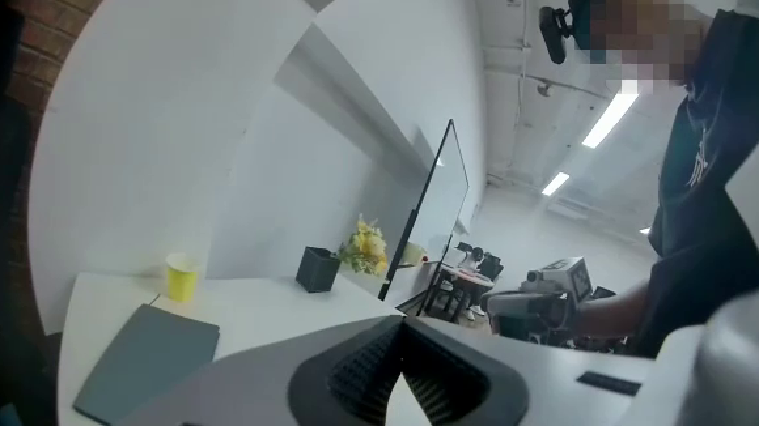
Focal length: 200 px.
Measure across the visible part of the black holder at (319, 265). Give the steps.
Physical size ≈ 11.9 cm
Opposite edges: (299, 264), (335, 276)
Size in the image = √((335 - 299)² + (276 - 264)²) = 38 px
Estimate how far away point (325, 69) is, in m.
0.59
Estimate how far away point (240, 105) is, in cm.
31.3
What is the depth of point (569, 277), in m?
0.23
